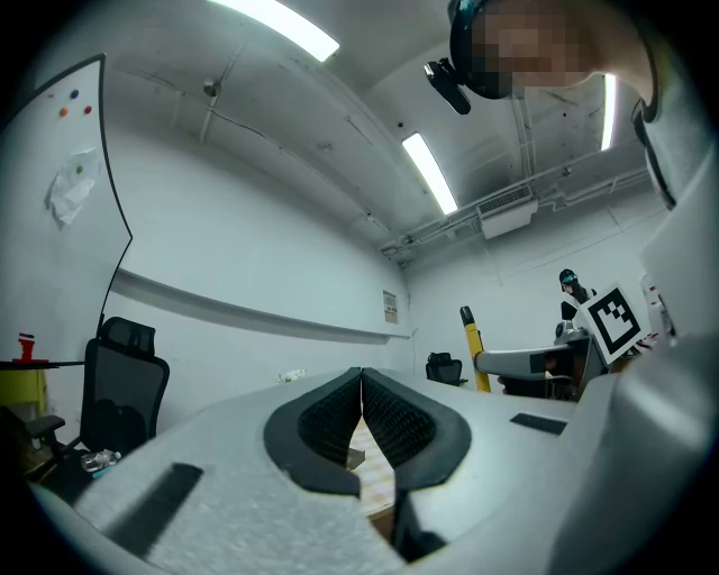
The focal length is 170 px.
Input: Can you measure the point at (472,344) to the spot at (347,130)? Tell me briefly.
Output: About 228 centimetres.
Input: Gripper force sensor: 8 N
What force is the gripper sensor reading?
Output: 8 N
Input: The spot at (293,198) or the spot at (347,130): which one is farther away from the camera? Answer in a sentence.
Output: I think the spot at (293,198).
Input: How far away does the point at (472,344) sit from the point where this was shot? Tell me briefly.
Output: 18 centimetres or so.
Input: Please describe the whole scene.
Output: This is a white-walled indoor workspace seen from a gripper, with dark textured jaws in the foreground. A whiteboard and a black office chair are on the left, and another chair sits further back. On the right there is a black-and-white square marker, and people are visible near the top and in the background.
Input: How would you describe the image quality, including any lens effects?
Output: It is a wide fisheye view with strong curved distortion and dark corners, and it looks a little soft.
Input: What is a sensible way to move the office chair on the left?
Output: Hold its backrest and push it gently.
